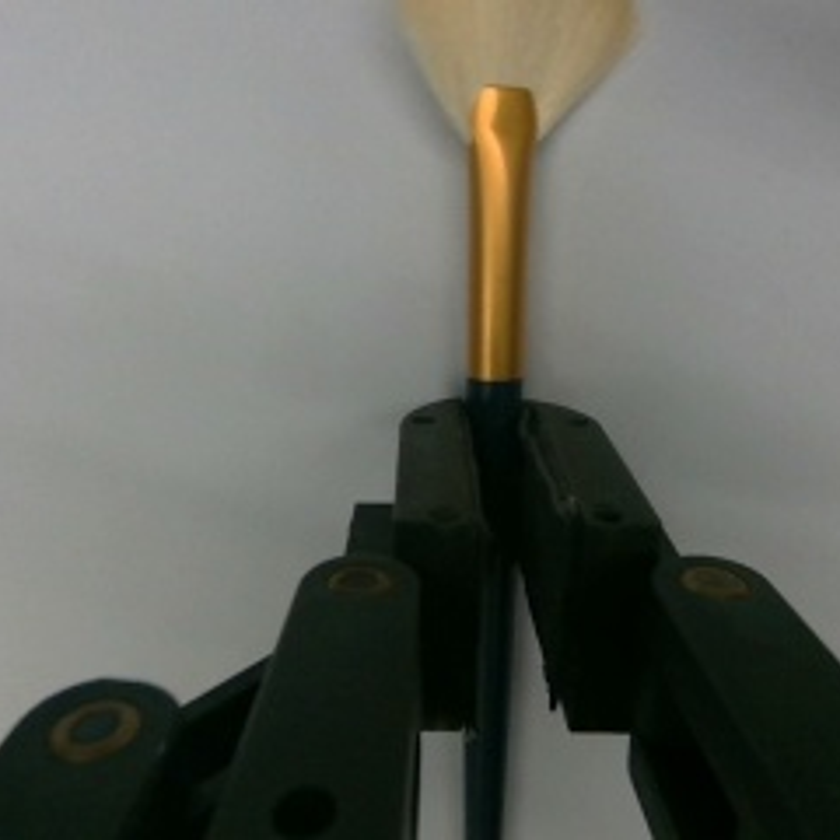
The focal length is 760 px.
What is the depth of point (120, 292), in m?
0.102
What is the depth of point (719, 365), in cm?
9.8
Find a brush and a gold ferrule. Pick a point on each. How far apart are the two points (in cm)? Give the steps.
Brush: pixel (516, 57), depth: about 8.0 cm
Gold ferrule: pixel (505, 120), depth: about 8.1 cm
Difference in the image plane: about 0.7 cm
Depth difference = 8.1 - 8.0 = 0.1 cm
Straight-line distance = sqrt(difference in the image plane^2 + depth difference^2) = sqrt(0.7^2 + 0.1^2) = 0.7 cm
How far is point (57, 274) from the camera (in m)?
0.102
